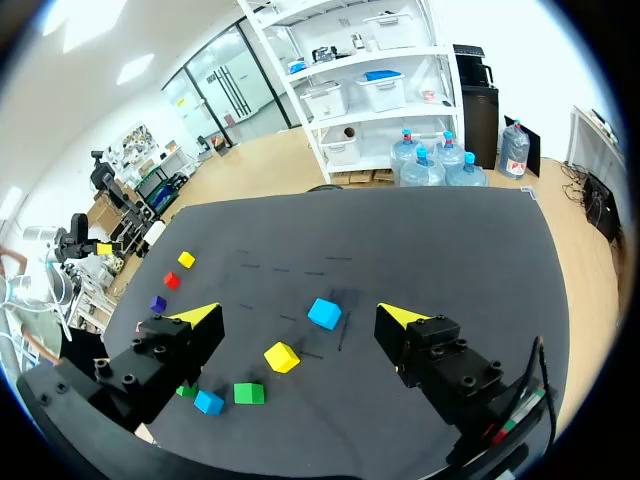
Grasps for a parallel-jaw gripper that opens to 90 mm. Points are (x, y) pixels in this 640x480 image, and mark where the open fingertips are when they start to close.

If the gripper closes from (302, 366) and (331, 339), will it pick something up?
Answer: No

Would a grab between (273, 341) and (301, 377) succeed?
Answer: Yes

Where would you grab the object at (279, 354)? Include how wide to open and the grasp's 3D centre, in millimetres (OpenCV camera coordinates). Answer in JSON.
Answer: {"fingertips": [[271, 370], [300, 347]], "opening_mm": 53, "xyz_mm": [-28, 173, 251]}

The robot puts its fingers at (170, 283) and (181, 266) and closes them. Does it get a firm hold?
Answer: No

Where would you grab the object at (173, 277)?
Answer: [[169, 291], [180, 274]]

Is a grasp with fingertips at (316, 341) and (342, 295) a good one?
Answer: Yes

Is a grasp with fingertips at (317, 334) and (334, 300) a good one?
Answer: Yes

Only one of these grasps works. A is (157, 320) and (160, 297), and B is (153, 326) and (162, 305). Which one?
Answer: A

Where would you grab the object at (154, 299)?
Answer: [[156, 316], [166, 296]]

